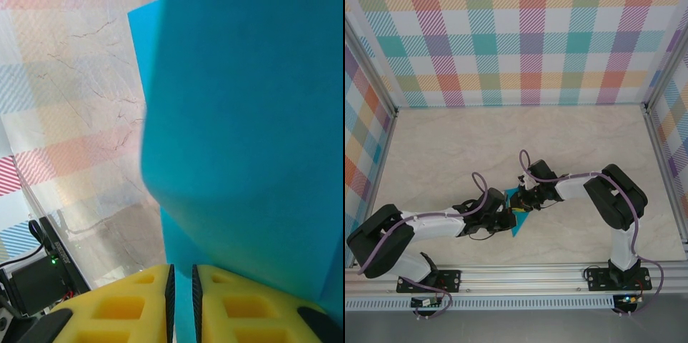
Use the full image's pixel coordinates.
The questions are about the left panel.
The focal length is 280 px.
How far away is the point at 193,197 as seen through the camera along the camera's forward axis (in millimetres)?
85

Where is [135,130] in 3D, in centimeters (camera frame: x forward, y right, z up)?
(10.5, -1.3, 1.5)

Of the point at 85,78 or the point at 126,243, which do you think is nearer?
the point at 85,78

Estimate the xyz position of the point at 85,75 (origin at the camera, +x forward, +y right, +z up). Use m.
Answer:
(0.127, -0.039, 0.043)

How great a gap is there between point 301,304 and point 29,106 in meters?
0.26

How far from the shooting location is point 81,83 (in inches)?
5.29

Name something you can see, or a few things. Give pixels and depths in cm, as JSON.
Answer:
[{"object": "teal paper", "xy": [276, 143], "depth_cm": 5.6}]

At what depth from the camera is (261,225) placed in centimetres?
6.6

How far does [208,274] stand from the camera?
0.08 meters

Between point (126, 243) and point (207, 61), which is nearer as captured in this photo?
point (207, 61)

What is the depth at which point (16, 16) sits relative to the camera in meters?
0.19

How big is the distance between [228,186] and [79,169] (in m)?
0.14

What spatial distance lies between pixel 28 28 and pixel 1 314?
163 millimetres

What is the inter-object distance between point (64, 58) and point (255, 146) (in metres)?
0.12

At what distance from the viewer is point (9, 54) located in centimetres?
25.4

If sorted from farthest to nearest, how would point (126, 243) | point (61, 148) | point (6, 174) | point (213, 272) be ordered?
point (6, 174)
point (61, 148)
point (126, 243)
point (213, 272)

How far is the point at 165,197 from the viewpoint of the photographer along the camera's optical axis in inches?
3.89

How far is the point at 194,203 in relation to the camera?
0.09m
